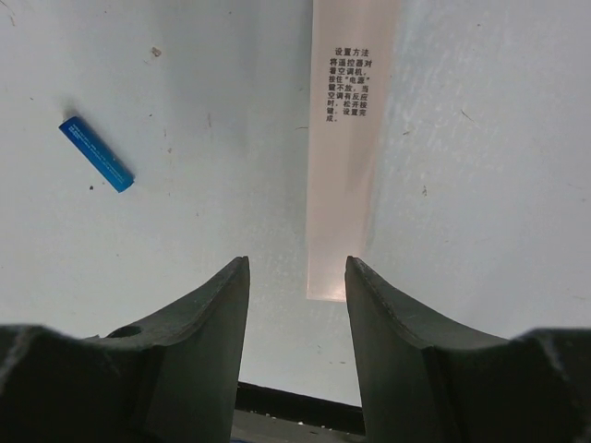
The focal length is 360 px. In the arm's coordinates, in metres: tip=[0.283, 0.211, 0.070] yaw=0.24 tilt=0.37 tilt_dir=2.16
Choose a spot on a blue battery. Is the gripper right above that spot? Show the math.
Blue battery: pixel (75, 128)
Going straight down, the gripper lands at: (305, 226)
Error right in the image ≈ -0.118 m
Error up in the image ≈ 0.040 m
Image right, in the arm's axes = (cos(yaw), sin(yaw)) = (cos(0.24), sin(0.24)) = (0.971, 0.238)
Image up, in the arm's axes = (-sin(yaw), cos(yaw)) = (-0.238, 0.971)
Move = error right × image right + error up × image up = -0.118 × (0.971, 0.238) + 0.040 × (-0.238, 0.971) = (-0.124, 0.011) m
New position = tip + move = (0.283, 0.211) + (-0.124, 0.011) = (0.159, 0.222) m
Length of the move = √((-0.124)² + 0.011²) = 0.124 m
Lined up (within 0.02 m)? 0.124 ≥ 0.02, so no
